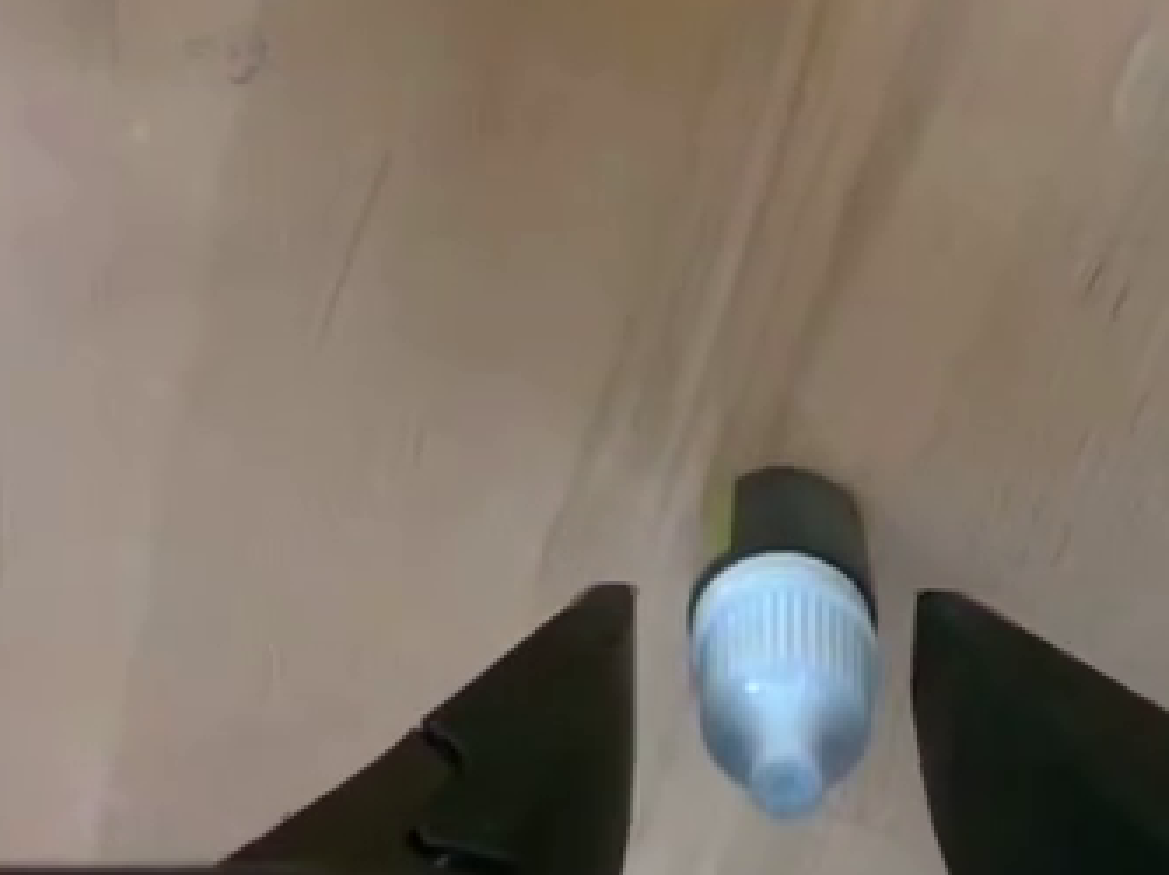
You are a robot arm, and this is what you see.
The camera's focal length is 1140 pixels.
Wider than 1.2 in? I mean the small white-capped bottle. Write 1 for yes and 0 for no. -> 0
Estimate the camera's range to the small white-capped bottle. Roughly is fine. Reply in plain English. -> I'd estimate 4 in.
